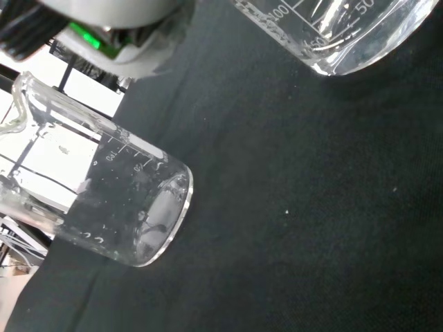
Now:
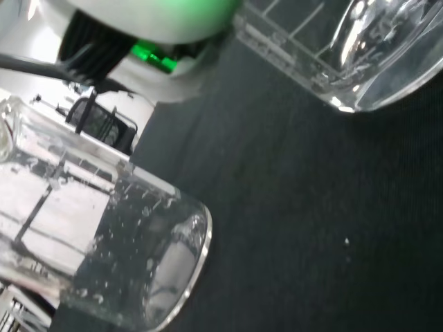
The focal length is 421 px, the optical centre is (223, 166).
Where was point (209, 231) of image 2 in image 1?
[190, 187]
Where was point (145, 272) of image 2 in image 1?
[136, 220]
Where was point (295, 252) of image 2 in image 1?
[253, 212]
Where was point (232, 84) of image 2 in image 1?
[218, 49]
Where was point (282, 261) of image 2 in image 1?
[243, 217]
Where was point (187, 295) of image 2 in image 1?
[170, 239]
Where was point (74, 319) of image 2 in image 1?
[70, 252]
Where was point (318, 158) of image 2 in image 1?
[279, 137]
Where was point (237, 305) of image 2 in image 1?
[208, 248]
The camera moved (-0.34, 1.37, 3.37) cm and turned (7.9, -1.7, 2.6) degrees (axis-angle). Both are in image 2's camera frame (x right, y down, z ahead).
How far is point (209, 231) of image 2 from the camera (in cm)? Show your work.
Same point in image 1: (190, 187)
Lens distortion: small
Without the rotation = (190, 187) rotated by (-7.9, 1.7, -2.6) degrees = (204, 247)
Parallax in y = 247 − 231 = 16 px
Pixels from centre = 247 − 166 = 81 px
Depth = (focal length × move down − pixels from centre × move ahead) / parallax = (421 × 1.37 − 81 × 3.37) / 16 = (576.77 − 272.97) / 16 = 303.8 / 16 = 19.0 cm
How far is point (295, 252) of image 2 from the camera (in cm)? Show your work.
Same point in image 1: (253, 212)
Lens distortion: small
Without the rotation = (253, 212) rotated by (-7.9, 1.7, -2.6) degrees = (270, 270)
Parallax in x = 270 − 295 = -25 px
Pixels from centre = 270 − 223 = 47 px
Depth = (focal length × move right − pixels from centre × move ahead) / parallax = (421 × (-0.34) − 47 × 3.37) / (-25) = (-143.14 − 158.39) / (-25) = -301.53 / (-25) = 12.1 cm
